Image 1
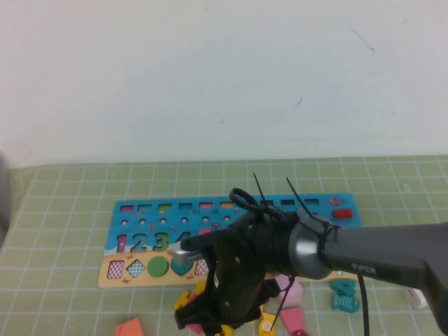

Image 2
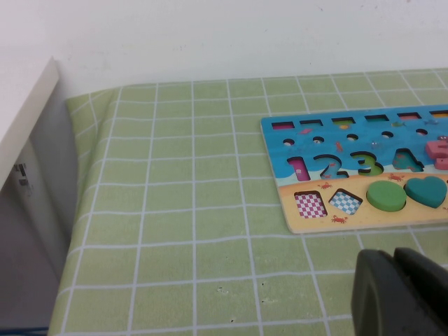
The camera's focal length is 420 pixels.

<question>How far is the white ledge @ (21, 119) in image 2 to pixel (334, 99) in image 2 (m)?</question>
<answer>Around 0.392 m, point to point.</answer>
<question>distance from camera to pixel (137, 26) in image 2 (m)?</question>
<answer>About 0.572 m from the camera.</answer>
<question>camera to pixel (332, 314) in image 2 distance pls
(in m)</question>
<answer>I'd say 0.333 m.</answer>
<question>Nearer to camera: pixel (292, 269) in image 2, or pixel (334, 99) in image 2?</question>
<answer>Pixel (292, 269) in image 2 is in front.</answer>
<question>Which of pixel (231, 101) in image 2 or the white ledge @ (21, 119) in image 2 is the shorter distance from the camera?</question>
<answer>Going with the white ledge @ (21, 119) in image 2.</answer>
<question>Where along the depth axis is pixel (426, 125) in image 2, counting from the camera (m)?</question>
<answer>0.525 m or so.</answer>
